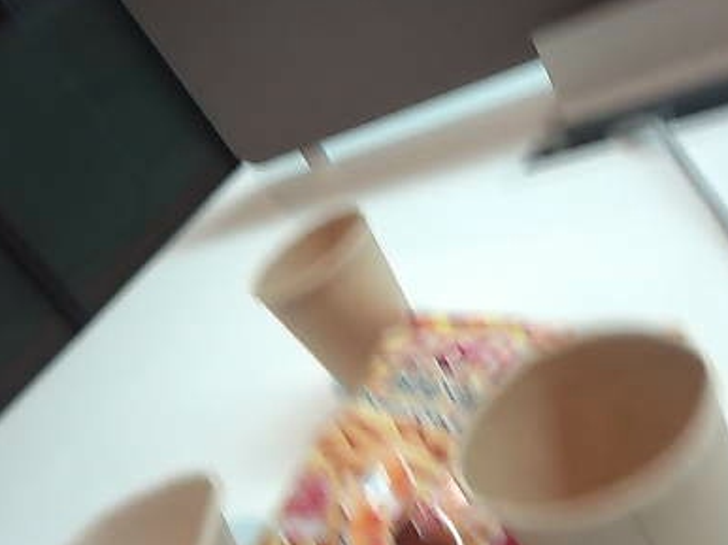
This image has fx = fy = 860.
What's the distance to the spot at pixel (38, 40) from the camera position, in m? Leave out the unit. 3.239
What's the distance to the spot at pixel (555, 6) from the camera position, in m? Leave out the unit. 0.666
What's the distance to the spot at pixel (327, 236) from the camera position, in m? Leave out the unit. 0.488
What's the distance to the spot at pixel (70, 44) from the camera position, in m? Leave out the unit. 3.331
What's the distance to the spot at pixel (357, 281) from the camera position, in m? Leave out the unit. 0.446
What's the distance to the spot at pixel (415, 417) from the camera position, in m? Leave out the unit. 0.348
